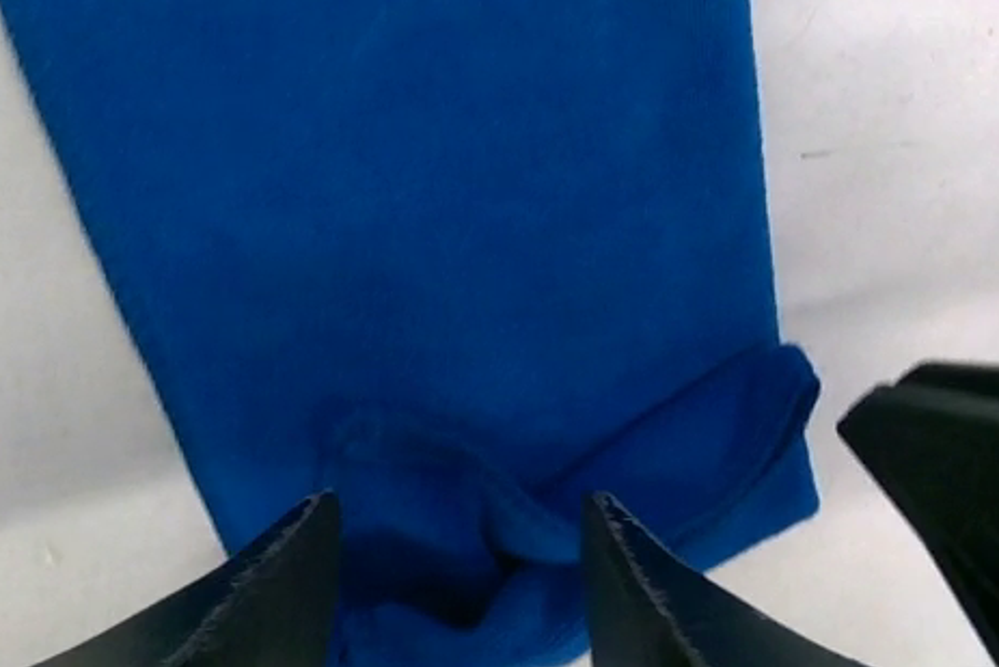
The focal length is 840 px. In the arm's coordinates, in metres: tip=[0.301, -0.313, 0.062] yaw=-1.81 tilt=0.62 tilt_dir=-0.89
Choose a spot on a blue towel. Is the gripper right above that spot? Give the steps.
Blue towel: pixel (400, 111)
Going straight down, the gripper lands at: (388, 412)
Offset right in the picture: about 0.005 m
Offset up in the picture: about 0.064 m
Picture right, in the arm's axes = (cos(yaw), sin(yaw)) = (cos(-1.81), sin(-1.81)) = (-0.237, -0.972)
Picture up, in the arm's axes = (-sin(yaw), cos(yaw)) = (0.972, -0.237)
Move = offset right * picture right + offset up * picture up = 0.005 * (-0.237, -0.972) + 0.064 * (0.972, -0.237) = (0.061, -0.020) m
Target = tip + move = (0.301, -0.313) + (0.061, -0.020) = (0.362, -0.333) m
Length of the move = sqrt(0.061^2 + (-0.020)^2) = 0.064 m
Lined up (within 0.02 m)? 0.064 >= 0.02, so no
